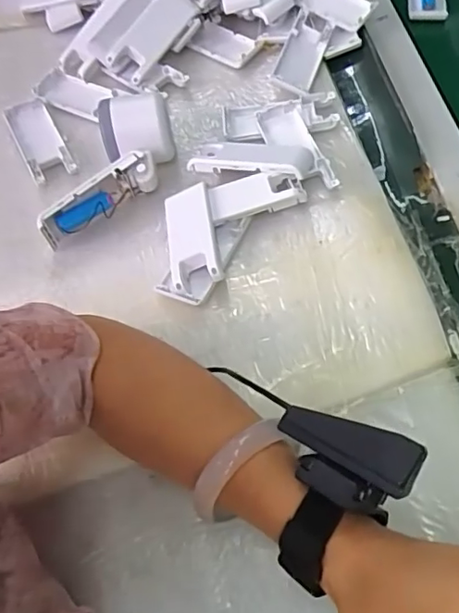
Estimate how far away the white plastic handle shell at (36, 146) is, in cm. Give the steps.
Edges: (30, 100), (70, 173)
True size: about 7.7 cm
Apparent size = sqrt((70 - 30)^2 + (173 - 100)^2) = 83 px
Focal length: about 560 px
Depth = focal length * true size / apparent size = 560 * 7.7 / 83 = 52.0 cm
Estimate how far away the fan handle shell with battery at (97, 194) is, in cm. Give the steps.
Edges: (40, 232), (155, 163)
True size: about 10.8 cm
Apparent size = sqrt((155 - 40)^2 + (232 - 163)^2) = 134 px
Depth = focal length * true size / apparent size = 560 * 10.8 / 134 = 45.1 cm
